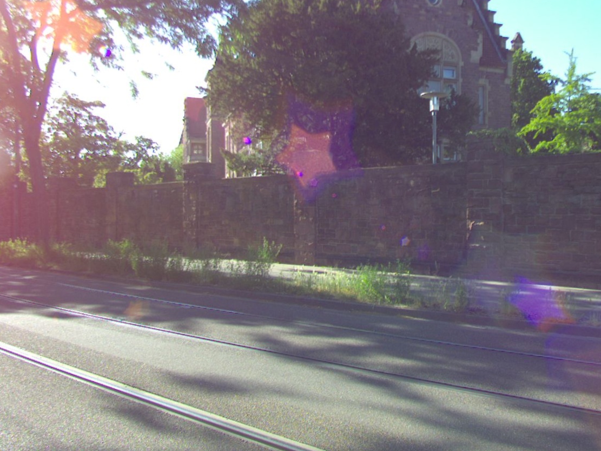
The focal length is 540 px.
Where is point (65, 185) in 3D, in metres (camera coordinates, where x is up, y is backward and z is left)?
(1.65, -23.49, 9.72)

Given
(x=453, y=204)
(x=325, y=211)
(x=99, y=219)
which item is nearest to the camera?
(x=453, y=204)

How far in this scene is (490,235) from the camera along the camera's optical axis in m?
10.0

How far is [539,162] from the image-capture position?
372 inches

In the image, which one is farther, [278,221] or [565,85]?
[565,85]

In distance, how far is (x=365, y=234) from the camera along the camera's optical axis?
12275 millimetres

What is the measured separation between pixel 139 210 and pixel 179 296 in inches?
367

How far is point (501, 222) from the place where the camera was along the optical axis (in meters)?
9.88

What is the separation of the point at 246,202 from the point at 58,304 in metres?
6.19

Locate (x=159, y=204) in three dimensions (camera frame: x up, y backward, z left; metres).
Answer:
(0.68, -18.05, 4.51)

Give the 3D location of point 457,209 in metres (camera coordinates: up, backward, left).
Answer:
(0.31, -10.62, -3.17)

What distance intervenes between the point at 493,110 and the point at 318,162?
27.1 metres

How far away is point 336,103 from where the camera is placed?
1669cm

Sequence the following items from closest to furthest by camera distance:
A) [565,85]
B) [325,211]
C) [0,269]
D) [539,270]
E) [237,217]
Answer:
[539,270] < [325,211] < [237,217] < [0,269] < [565,85]

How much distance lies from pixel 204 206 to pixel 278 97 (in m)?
6.35

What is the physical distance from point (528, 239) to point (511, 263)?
55 centimetres

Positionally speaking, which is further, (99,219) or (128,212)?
(99,219)

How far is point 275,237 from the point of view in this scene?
14.3 metres

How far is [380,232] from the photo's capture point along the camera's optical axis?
11.9 metres

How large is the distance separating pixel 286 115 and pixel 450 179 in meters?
8.79

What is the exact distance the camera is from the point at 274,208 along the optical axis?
563 inches

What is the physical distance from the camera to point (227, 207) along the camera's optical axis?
15.6 metres

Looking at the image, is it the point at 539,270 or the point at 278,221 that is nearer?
the point at 539,270
